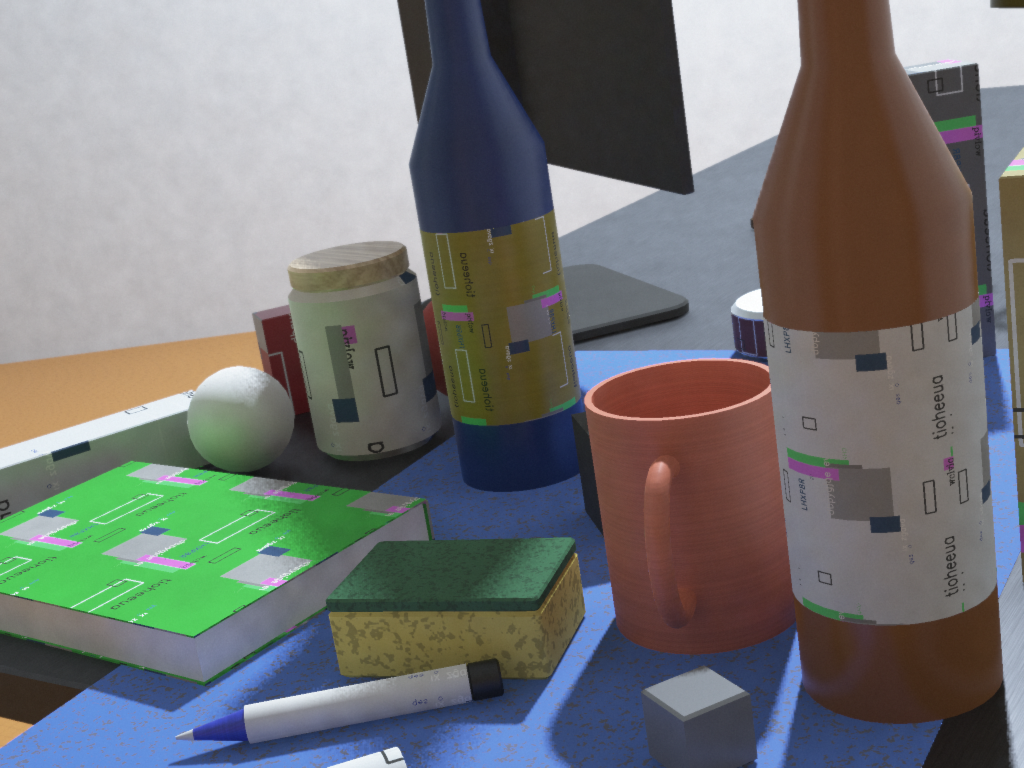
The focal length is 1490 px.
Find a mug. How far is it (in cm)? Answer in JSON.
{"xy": [704, 499], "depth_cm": 59.8}
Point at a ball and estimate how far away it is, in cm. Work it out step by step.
Position in the image: (240, 419)
Edge pixels: (187, 419), (293, 419)
Span in pixels = 293 − 187 = 106 px
Actual span ≈ 6.5 cm
Distance from the camera = focal length × actual span ÷ span in pixels = 1490 × 6.5 ÷ 106 = 91.4 cm
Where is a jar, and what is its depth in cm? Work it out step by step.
Position in the image: (364, 350)
Edge pixels: (345, 245), (382, 457)
Span in pixels = √((382 − 345)² + (457 − 245)²) = 215 px
Actual span ≈ 13.5 cm
Distance from the camera = focal length × actual span ÷ span in pixels = 1490 × 13.5 ÷ 215 = 93.6 cm
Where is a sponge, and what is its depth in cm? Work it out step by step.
Position in the image: (458, 606)
Edge pixels: (330, 613), (584, 607)
Span in pixels = √((584 − 330)² + (613 − 607)²) = 254 px
Actual span ≈ 11.2 cm
Distance from the camera = focal length × actual span ÷ span in pixels = 1490 × 11.2 ÷ 254 = 65.7 cm
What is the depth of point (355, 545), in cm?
73.6
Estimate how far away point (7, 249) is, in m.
4.328
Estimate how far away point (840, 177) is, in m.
0.495
